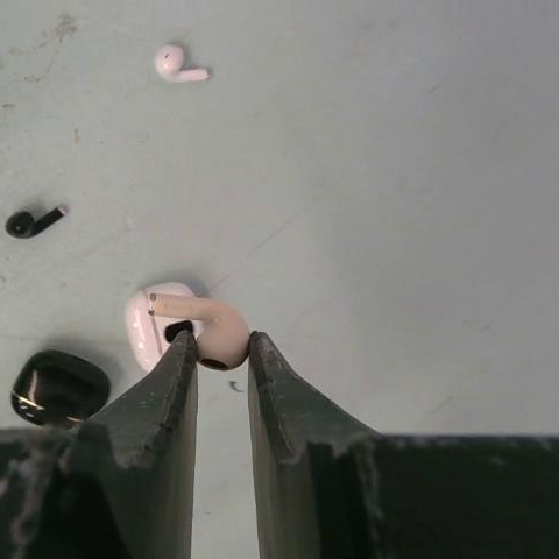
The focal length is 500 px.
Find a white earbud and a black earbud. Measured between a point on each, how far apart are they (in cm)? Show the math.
White earbud: at (170, 57), depth: about 27.1 cm
Black earbud: at (22, 227), depth: about 26.9 cm
Offset across the image: about 12.2 cm
Depth offset = 27.1 - 26.9 = 0.2 cm
Distance = sqrt(offset across the image^2 + depth offset^2) = sqrt(12.2^2 + 0.2^2) = 12.2 cm
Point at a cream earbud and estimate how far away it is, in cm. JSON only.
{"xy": [221, 342], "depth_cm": 14.5}
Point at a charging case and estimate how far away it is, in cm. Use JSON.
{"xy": [153, 331], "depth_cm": 29.1}
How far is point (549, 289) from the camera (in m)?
0.408
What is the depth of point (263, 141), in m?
0.308
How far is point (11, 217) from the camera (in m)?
0.275
